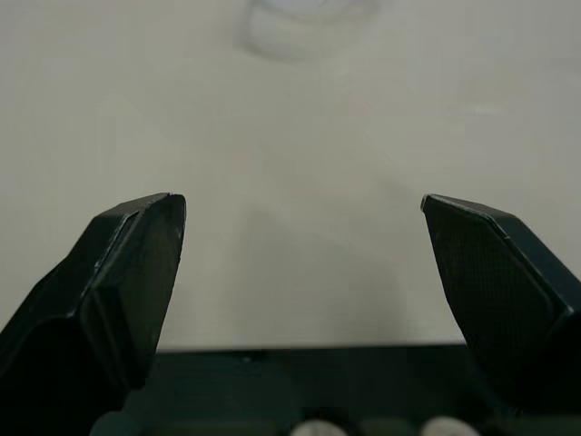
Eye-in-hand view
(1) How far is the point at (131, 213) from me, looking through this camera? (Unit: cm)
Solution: 7.0 cm.
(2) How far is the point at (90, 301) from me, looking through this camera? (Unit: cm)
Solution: 5.5 cm.
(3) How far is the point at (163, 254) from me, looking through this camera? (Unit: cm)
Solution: 7.8 cm.
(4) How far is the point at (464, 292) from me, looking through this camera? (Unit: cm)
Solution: 7.7 cm.
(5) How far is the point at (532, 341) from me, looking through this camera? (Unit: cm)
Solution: 5.9 cm.
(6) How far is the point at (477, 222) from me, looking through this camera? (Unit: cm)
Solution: 7.2 cm.
